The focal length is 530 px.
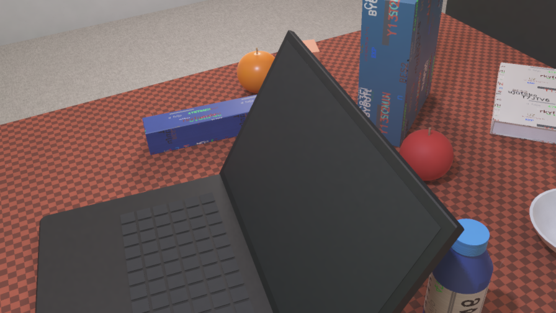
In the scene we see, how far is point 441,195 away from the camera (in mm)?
644

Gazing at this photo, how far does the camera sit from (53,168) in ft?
2.38

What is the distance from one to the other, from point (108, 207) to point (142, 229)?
0.06m

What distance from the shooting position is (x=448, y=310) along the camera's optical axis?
0.46m

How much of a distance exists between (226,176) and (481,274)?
0.33m

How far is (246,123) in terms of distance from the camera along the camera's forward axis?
64.2cm

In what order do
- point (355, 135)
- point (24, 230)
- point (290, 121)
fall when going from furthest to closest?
point (24, 230), point (290, 121), point (355, 135)

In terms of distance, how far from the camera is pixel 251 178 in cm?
60.1

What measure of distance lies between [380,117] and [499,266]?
24.8cm

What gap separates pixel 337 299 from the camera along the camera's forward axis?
428 mm

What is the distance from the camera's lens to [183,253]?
0.57 metres

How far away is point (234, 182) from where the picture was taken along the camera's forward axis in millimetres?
637

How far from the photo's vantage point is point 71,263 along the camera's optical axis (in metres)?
0.57

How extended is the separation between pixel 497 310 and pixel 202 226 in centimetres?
31.8

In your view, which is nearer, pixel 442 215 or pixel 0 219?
pixel 442 215

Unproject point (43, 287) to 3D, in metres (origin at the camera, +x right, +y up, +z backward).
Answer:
(-0.242, -0.134, -0.547)

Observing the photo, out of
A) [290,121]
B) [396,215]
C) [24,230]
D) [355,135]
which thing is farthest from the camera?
[24,230]

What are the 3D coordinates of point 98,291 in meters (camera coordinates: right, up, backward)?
(-0.181, -0.137, -0.539)

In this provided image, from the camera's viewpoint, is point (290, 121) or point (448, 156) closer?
point (290, 121)

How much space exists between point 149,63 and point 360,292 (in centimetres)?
230.7

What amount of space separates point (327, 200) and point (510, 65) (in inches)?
20.91

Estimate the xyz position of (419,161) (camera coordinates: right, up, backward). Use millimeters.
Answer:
(168, -6, -633)
